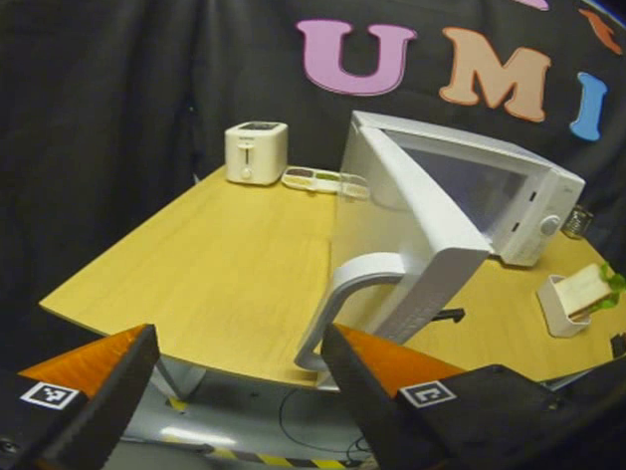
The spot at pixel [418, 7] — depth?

59.2 cm

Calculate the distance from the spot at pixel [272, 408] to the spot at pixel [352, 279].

81.4 cm

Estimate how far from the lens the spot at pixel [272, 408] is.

77.5 cm

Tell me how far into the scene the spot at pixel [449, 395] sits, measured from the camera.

7.9 cm

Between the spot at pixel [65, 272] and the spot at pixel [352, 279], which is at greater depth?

The spot at pixel [65, 272]

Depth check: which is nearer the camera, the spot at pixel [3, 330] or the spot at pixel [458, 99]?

The spot at pixel [3, 330]

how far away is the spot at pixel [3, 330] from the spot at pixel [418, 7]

132.2 cm

